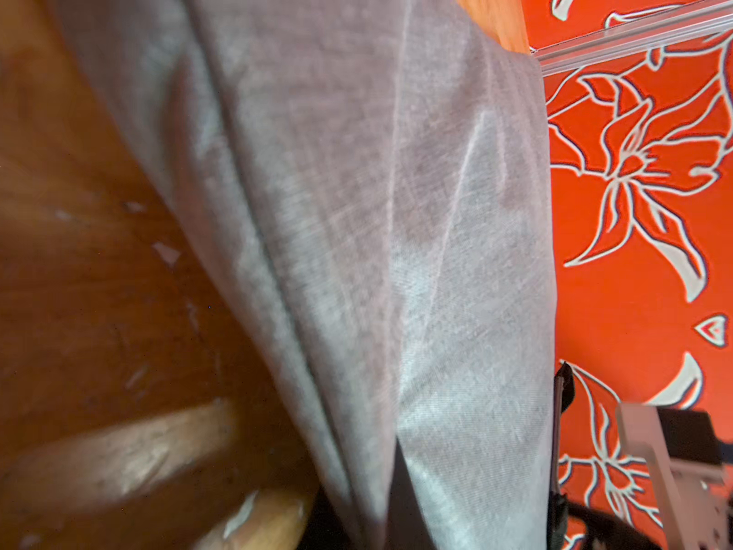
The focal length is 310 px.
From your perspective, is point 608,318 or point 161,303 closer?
point 161,303

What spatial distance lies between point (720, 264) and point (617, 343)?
0.553 ft

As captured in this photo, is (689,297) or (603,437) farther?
(603,437)

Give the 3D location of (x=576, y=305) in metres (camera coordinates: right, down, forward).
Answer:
(0.369, 0.050, 0.554)

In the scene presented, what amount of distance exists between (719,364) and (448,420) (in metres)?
0.599

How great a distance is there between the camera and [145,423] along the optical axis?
2.51 inches

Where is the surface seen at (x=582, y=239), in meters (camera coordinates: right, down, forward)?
(0.379, -0.059, 0.549)

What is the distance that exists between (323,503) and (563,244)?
62.5cm

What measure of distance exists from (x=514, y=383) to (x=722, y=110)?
0.630m

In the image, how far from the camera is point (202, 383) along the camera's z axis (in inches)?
2.90

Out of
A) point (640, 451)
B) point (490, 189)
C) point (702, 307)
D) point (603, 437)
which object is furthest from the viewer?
point (603, 437)

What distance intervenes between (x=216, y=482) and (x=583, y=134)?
69.6cm

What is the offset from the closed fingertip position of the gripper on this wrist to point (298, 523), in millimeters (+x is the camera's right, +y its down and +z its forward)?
(-21, 30, 8)

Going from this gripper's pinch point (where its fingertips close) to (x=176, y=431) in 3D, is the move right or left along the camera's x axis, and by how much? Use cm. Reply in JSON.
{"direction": "left", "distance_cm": 4.1}

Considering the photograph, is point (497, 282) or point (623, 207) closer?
point (497, 282)

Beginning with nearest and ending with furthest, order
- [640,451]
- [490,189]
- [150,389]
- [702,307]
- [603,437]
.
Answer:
[150,389] < [490,189] < [640,451] < [702,307] < [603,437]

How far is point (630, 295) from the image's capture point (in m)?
0.513

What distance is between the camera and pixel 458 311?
0.110m

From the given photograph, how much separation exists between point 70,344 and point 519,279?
15.0 cm

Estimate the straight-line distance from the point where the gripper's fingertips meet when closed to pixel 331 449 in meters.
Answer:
0.031

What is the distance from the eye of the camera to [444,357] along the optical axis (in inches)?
4.13

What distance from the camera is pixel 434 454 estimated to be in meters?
0.102

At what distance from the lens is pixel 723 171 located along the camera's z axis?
46.0cm

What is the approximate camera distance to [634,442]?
222 mm

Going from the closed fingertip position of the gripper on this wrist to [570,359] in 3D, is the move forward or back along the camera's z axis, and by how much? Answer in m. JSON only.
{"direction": "forward", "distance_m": 0.461}

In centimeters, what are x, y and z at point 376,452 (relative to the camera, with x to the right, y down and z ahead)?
(0.2, 3.8, 7.1)

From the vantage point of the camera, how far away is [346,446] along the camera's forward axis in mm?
68
